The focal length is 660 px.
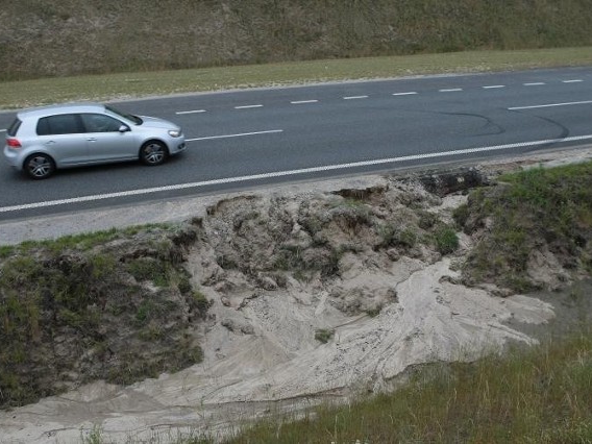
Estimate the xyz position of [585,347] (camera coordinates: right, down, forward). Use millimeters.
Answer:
(3371, 1464, 7756)

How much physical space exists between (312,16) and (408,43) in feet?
20.1

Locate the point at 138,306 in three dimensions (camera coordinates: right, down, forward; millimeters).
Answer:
(-2368, 1274, 9904)

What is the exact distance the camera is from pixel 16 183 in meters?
13.5

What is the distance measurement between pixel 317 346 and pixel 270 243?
2124mm

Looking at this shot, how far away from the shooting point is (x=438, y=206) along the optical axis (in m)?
12.6

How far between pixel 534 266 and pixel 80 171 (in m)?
9.41

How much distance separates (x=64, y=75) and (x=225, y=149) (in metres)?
21.2

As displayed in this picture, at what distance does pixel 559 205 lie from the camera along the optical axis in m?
12.2

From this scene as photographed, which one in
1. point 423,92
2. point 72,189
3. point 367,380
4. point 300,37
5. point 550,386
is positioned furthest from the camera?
point 300,37

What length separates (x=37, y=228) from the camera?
10673 mm

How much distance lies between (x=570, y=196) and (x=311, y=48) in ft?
93.8

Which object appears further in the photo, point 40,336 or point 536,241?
point 536,241

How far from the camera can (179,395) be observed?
30.6ft

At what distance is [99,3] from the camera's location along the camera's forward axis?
3794 centimetres

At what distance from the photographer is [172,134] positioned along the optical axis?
1467 centimetres

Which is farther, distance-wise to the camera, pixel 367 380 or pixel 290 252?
pixel 290 252

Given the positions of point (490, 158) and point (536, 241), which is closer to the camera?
point (536, 241)

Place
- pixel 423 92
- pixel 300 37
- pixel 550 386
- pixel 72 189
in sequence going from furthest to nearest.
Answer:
pixel 300 37 → pixel 423 92 → pixel 72 189 → pixel 550 386

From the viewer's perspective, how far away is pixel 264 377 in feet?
31.3

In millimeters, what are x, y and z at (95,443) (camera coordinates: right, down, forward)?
(-2200, 2429, 7238)

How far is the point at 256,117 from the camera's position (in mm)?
18833

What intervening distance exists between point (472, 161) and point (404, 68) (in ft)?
50.6
